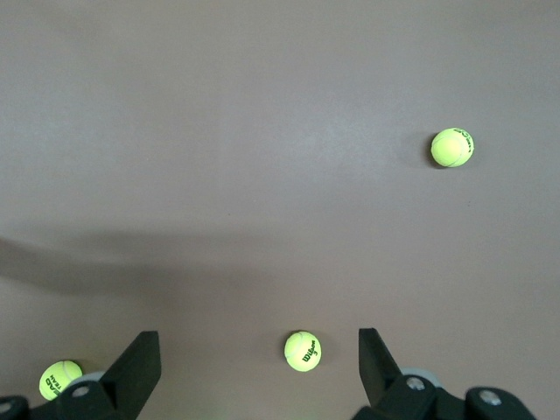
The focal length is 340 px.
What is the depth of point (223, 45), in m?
0.609
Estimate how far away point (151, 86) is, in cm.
61.8
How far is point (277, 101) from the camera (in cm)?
61.8
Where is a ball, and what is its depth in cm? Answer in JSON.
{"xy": [302, 349], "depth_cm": 60.8}
